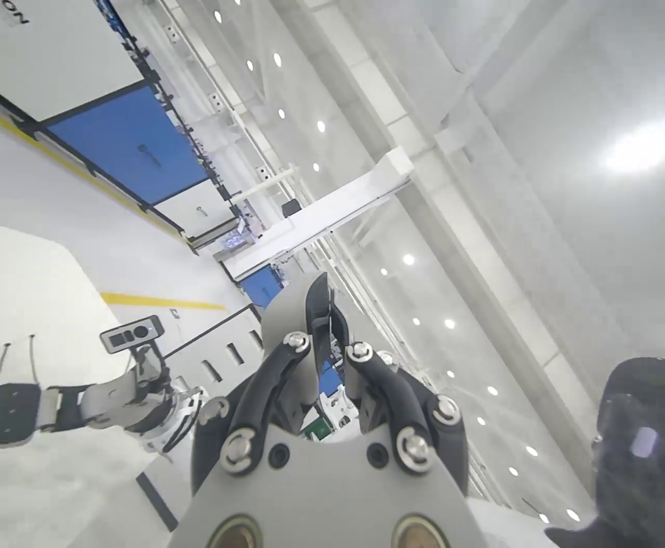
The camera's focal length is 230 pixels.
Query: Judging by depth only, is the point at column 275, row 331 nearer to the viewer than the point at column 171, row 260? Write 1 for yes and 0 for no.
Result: 1
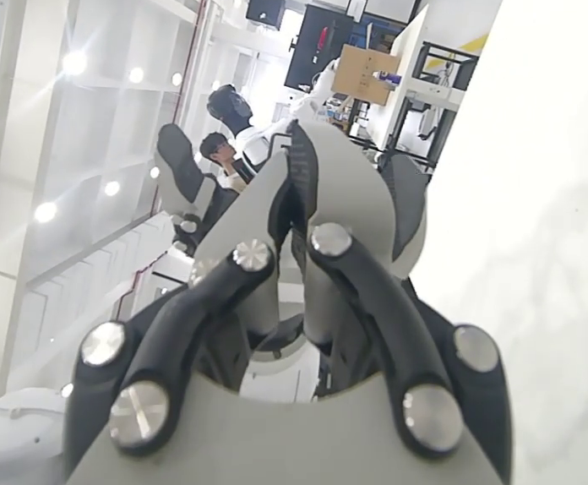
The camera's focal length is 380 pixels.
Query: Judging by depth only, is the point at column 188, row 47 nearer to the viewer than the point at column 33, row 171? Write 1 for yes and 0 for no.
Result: 0
